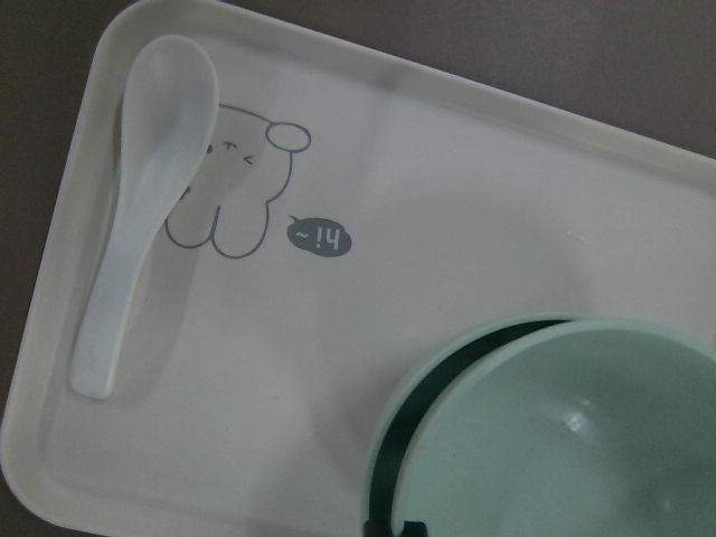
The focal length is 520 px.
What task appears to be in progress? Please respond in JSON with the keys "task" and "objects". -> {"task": "stacking or unstacking bowls on a tray", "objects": ["green bowls", "white tray"]}
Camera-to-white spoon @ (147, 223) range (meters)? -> It's roughly 0.21 m from the lens.
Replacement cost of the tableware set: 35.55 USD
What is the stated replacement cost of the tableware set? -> The stated replacement cost of the tableware set is 35.55 USD.
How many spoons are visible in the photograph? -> One spoon.
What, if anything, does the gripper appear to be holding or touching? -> The dark gripper tips at the bottom edge appear to be at the rim of a pale green bowl.
